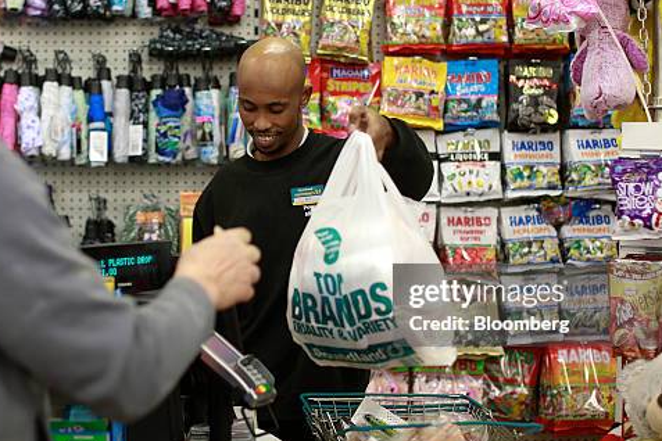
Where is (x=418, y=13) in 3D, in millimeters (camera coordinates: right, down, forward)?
(385, -915, 4236)

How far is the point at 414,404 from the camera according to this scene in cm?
194

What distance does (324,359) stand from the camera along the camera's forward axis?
177cm

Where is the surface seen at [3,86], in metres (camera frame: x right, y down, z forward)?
(-1.38, -0.56, 4.02)

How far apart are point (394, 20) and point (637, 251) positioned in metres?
2.10

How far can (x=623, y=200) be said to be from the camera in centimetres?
238

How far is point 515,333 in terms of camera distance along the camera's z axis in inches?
164

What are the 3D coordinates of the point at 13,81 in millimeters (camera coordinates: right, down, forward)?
(-1337, -587, 4017)

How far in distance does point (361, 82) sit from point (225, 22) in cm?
66

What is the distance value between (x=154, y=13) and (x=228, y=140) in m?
0.66

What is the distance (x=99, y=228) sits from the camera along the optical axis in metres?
4.08

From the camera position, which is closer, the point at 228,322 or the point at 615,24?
the point at 228,322

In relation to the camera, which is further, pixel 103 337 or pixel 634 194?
pixel 634 194

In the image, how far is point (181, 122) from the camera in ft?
13.3

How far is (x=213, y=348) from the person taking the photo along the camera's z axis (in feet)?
4.78

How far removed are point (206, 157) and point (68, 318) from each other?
10.1 ft

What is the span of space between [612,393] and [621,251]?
189 centimetres

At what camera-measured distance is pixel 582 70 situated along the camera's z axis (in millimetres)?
2690

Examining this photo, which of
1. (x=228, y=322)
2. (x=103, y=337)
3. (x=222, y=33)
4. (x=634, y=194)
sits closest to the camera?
(x=103, y=337)

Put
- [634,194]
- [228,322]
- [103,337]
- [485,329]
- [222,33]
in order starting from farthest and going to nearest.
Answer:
[222,33] → [485,329] → [634,194] → [228,322] → [103,337]

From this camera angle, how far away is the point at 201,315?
1178 millimetres

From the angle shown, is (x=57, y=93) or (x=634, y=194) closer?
(x=634, y=194)

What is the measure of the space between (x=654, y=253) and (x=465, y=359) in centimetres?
196
